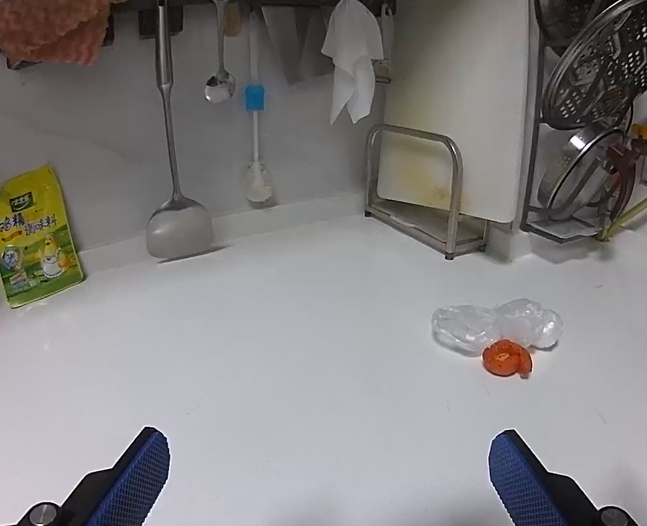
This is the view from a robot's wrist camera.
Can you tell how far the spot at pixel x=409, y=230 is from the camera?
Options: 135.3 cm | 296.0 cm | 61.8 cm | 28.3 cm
61.8 cm
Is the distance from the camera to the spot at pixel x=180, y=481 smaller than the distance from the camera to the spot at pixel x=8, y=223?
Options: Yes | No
Yes
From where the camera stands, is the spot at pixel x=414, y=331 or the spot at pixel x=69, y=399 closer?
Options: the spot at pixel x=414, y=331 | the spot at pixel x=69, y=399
the spot at pixel x=69, y=399
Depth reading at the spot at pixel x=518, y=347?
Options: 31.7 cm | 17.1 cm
31.7 cm
